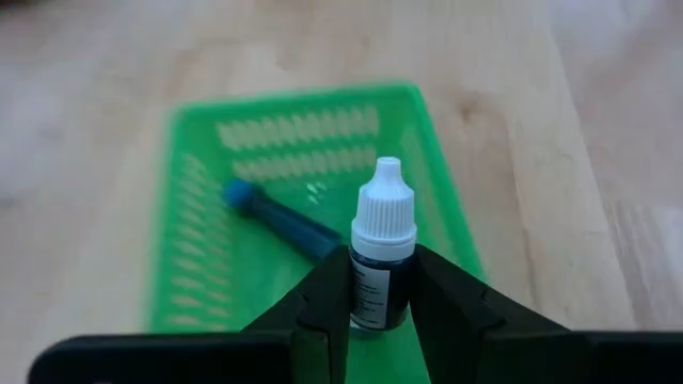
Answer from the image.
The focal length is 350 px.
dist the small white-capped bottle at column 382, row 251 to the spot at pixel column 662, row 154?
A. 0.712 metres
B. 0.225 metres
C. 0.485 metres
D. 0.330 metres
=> B
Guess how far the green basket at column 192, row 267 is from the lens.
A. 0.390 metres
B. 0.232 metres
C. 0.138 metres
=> C
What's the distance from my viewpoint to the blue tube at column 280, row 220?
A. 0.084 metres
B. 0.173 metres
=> B
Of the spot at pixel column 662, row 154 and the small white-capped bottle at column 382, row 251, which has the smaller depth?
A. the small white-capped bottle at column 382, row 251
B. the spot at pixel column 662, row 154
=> A
